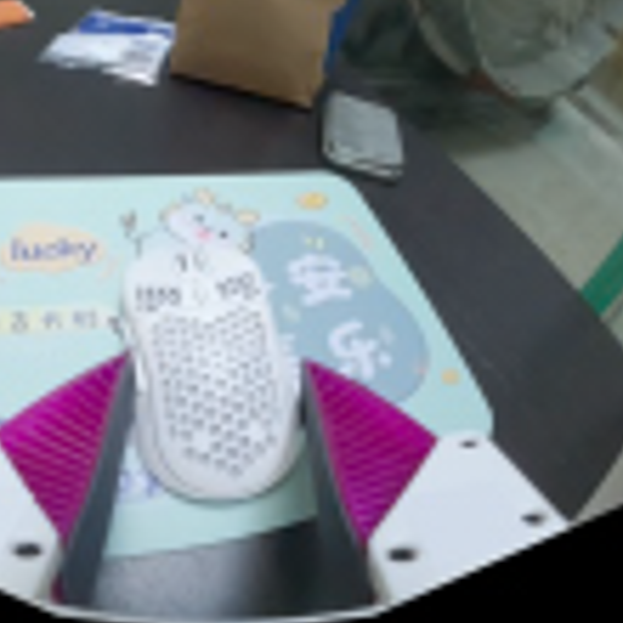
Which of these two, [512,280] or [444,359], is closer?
[444,359]

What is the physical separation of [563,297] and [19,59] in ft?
1.604

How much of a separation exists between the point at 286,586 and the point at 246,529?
3.0 centimetres

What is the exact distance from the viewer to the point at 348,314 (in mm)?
272

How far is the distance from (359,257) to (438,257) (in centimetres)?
6.3

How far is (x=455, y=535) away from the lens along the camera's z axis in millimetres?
85

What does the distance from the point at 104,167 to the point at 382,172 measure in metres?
0.202

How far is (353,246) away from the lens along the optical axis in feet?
1.016

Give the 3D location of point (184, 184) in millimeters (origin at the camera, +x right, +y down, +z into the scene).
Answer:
(-79, -79, 296)

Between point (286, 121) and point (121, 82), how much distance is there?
0.141 m

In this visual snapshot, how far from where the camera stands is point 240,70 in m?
0.371

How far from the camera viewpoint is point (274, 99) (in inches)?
15.57

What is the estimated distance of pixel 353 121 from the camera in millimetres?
383

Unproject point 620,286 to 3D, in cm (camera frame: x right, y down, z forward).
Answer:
(26.6, -0.1, 36.2)

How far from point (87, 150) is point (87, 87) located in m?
0.086

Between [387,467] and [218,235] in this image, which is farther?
[218,235]

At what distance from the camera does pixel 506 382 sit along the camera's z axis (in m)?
0.279

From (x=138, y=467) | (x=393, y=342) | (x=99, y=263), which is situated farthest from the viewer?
(x=393, y=342)

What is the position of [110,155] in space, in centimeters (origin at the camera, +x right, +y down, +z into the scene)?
(-13.0, -9.9, 29.2)

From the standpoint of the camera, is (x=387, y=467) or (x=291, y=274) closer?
(x=387, y=467)

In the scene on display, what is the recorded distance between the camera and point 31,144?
27.3cm

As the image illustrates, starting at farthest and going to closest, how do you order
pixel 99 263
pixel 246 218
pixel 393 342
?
pixel 246 218 > pixel 393 342 > pixel 99 263

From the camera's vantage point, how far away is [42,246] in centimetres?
23.0
